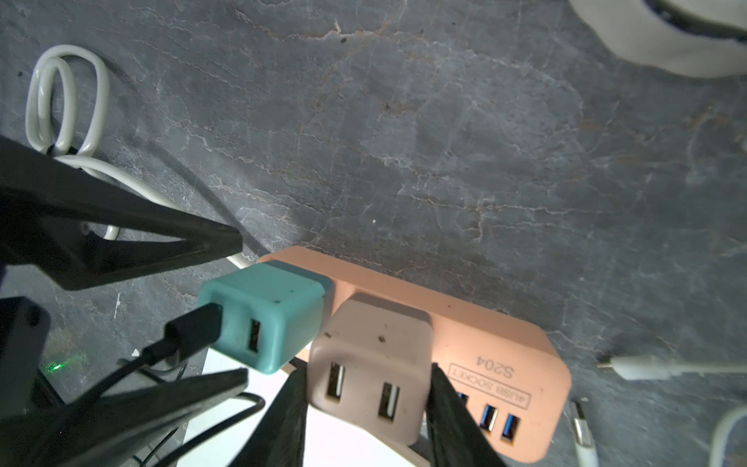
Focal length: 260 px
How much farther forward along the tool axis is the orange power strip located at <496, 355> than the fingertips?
0.5 inches
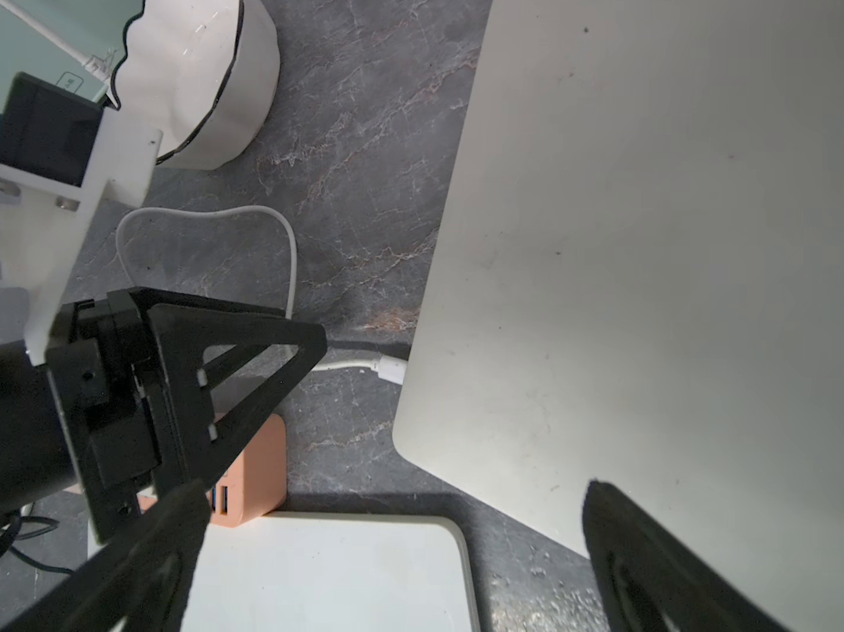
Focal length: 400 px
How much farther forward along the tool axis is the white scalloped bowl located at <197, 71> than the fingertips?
10.9 inches
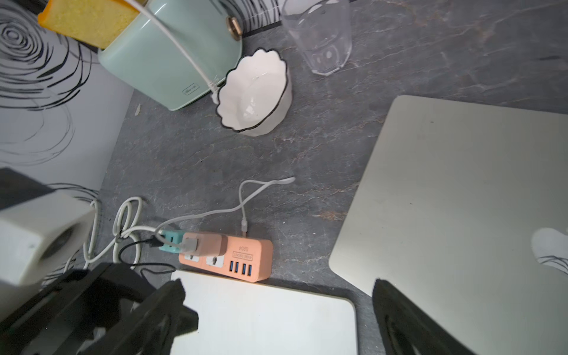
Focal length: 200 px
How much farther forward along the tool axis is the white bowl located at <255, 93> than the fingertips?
12.9 inches
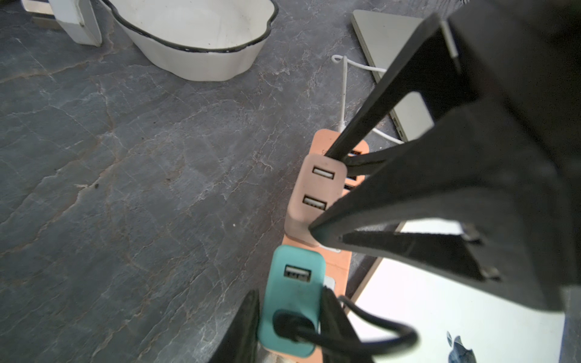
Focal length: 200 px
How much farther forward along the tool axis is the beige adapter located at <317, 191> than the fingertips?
1.2 inches
